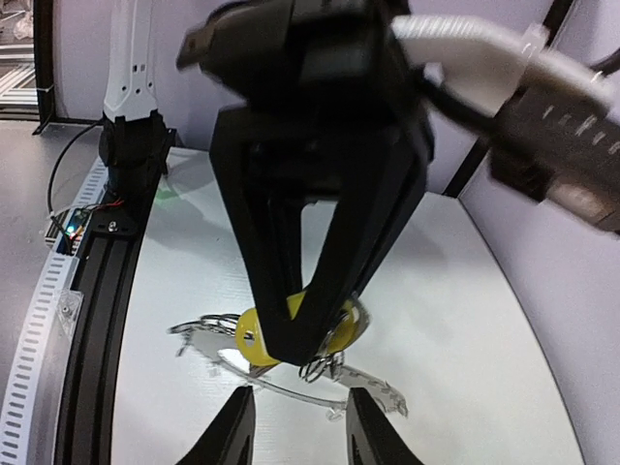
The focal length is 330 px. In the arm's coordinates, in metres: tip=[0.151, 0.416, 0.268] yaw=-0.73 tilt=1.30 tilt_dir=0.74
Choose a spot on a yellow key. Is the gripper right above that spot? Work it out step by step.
Yellow key: at (254, 335)
Where the gripper would land: below the picture
Gap right in the picture ≈ -0.016 m
Gap up in the picture ≈ 0.025 m
Picture right, in the arm's axes = (cos(yaw), sin(yaw)) = (cos(-0.73), sin(-0.73)) = (0.745, -0.667)
Picture up, in the arm's axes = (-sin(yaw), cos(yaw)) = (0.667, 0.745)
Move = gap right * picture right + gap up * picture up = -0.016 * (0.745, -0.667) + 0.025 * (0.667, 0.745) = (0.005, 0.029) m
Target = tip + move = (0.151, 0.416) + (0.005, 0.029) = (0.156, 0.445) m
Length of the move = sqrt(0.005^2 + 0.029^2) = 0.029 m
Lined up (within 0.02 m)? 0.029 >= 0.02, so no
